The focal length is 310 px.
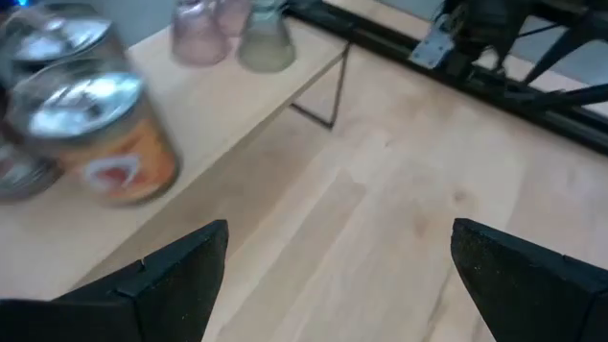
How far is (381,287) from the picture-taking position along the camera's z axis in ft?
1.219

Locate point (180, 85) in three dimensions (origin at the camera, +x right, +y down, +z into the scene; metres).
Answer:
(-0.133, -0.092, 0.335)

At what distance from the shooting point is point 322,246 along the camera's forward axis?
1.302ft

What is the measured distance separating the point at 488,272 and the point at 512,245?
0.011m

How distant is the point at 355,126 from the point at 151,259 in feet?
1.526

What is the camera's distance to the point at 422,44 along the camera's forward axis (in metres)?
0.608

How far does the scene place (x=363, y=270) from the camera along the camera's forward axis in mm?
382

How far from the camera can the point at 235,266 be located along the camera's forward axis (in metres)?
0.378

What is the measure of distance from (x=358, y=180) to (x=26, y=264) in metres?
0.367

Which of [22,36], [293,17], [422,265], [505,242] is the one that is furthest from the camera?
[293,17]

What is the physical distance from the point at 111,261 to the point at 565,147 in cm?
65.5

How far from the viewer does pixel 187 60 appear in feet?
1.156

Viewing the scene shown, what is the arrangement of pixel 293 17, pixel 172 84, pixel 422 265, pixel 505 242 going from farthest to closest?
pixel 293 17 > pixel 422 265 > pixel 172 84 > pixel 505 242

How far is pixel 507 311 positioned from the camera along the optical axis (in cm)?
7.8

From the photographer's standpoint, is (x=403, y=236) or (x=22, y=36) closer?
(x=22, y=36)

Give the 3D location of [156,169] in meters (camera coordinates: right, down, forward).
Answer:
(-0.114, -0.001, 0.240)

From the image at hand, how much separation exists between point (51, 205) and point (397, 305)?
0.358 meters

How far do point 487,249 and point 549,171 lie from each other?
1.707 feet

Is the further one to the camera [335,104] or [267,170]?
[335,104]

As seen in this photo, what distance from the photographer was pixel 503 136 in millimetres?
516

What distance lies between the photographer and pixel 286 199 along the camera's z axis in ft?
1.417

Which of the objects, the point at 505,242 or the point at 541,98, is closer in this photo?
the point at 505,242

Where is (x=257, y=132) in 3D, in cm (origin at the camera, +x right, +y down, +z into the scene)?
(-4.7, -3.9, 31.7)
